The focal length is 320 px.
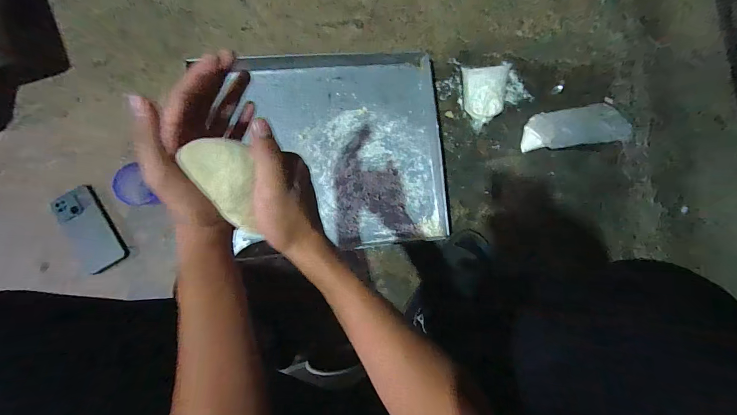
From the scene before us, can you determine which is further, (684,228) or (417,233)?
(684,228)

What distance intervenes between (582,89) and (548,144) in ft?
0.704

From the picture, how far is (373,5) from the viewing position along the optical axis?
0.754 m

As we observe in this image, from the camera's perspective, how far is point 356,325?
0.307 metres

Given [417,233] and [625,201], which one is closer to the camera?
[417,233]

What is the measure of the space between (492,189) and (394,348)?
0.547 metres

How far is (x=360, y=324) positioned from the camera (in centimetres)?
30.6

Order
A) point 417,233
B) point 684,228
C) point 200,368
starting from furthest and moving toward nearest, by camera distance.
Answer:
point 684,228, point 417,233, point 200,368

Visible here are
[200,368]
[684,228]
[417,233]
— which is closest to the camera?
[200,368]

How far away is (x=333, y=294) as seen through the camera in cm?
30.5

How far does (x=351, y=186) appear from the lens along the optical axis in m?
0.702

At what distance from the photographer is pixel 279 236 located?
294 mm

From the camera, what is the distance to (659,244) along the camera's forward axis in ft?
2.441

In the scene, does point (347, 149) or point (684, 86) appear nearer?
point (347, 149)

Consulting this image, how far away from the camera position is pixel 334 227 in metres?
0.690

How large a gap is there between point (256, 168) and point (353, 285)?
0.138 metres

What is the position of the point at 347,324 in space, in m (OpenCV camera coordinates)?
(-0.020, 0.115, 0.311)

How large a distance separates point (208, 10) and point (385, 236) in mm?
644

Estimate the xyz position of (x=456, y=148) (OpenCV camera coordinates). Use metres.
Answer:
(0.204, -0.137, 0.736)

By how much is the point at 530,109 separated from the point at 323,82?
53.9 cm

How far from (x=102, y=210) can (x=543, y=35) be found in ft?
3.572

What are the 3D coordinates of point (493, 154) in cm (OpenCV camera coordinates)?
(29.3, -12.3, 74.2)

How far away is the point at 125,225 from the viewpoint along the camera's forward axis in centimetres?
64.7
